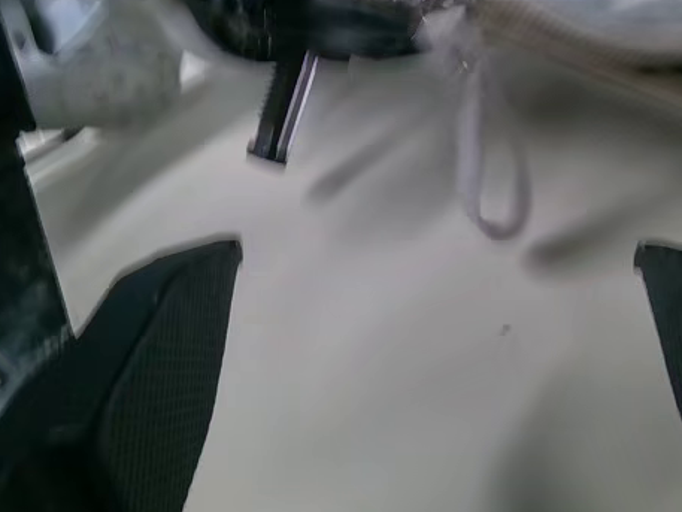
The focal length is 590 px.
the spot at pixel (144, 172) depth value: 304 mm
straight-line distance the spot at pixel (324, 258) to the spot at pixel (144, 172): 147 mm
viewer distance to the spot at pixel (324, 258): 198 mm
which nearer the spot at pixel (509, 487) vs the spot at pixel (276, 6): the spot at pixel (509, 487)
